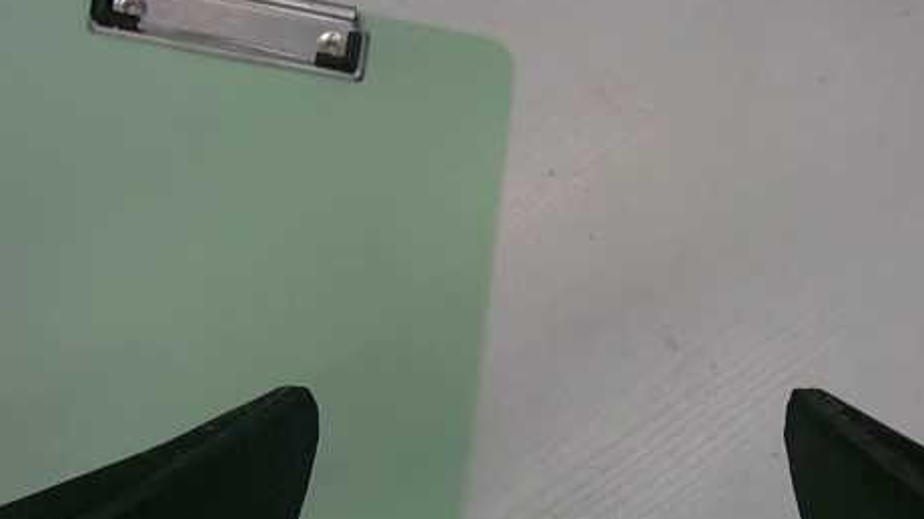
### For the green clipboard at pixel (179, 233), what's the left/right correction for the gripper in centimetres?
14.2 left

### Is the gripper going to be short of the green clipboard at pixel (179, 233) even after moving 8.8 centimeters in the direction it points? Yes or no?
Yes

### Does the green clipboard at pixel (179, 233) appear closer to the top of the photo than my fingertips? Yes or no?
Yes

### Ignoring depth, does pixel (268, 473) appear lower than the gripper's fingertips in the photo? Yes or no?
Yes

